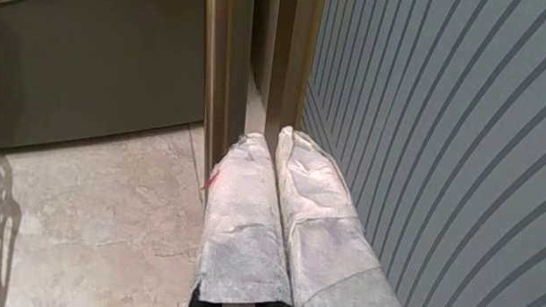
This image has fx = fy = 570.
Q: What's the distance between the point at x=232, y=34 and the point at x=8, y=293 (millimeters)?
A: 615 mm
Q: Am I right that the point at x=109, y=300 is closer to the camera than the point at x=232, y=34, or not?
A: No
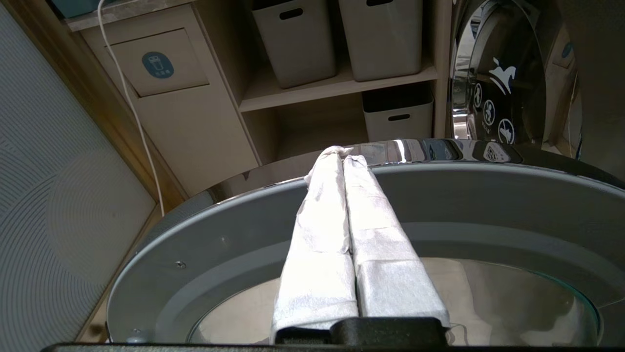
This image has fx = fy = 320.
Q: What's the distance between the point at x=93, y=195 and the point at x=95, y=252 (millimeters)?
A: 225 mm
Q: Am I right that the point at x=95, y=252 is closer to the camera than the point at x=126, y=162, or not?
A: Yes
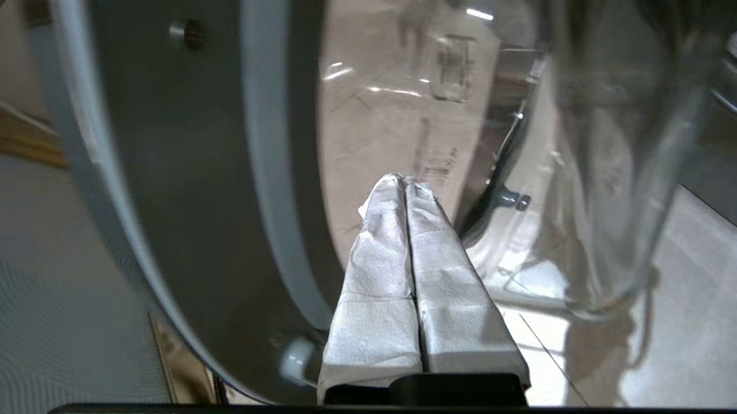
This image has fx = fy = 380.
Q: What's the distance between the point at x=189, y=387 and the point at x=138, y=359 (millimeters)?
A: 175 mm
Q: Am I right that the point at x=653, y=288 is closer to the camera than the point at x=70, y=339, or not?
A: Yes
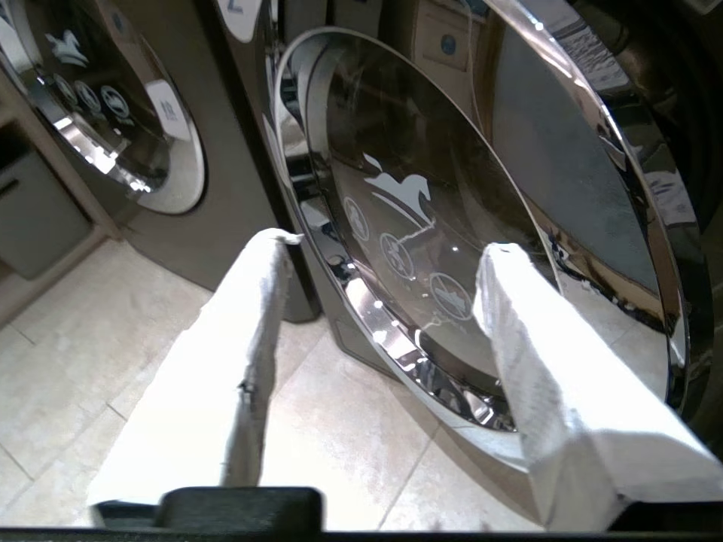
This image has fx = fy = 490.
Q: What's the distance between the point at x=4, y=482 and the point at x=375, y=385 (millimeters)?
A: 877 mm
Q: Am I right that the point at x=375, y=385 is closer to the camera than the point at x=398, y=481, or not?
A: No
